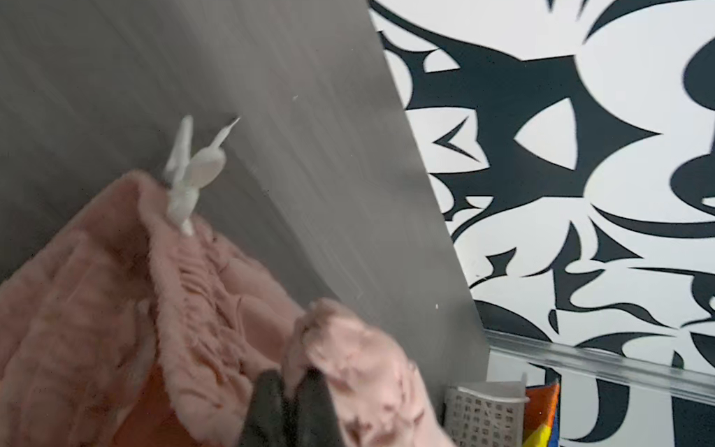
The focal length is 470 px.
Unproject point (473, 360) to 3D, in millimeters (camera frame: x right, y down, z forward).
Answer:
(194, 216, 926)

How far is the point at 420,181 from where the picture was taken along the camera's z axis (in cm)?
61.8

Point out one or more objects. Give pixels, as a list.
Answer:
- gathered waistband (193, 292)

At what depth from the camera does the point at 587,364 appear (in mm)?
1030

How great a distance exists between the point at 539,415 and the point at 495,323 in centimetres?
40.4

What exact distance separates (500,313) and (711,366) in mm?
322

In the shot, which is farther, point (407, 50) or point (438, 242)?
point (438, 242)

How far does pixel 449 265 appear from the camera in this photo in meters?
0.76

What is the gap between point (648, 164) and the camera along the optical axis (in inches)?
23.01

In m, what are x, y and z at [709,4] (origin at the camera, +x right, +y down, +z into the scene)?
(0.285, -0.171, 0.411)

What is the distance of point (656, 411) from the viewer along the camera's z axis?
98.0cm

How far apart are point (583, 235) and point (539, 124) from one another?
0.741 ft

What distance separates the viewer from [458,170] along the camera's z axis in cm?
67.2

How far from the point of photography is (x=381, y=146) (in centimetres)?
50.0

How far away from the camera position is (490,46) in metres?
0.49

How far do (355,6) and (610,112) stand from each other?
29.5 centimetres

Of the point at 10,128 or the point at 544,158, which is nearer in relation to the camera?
the point at 10,128

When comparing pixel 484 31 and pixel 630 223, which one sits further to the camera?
pixel 630 223
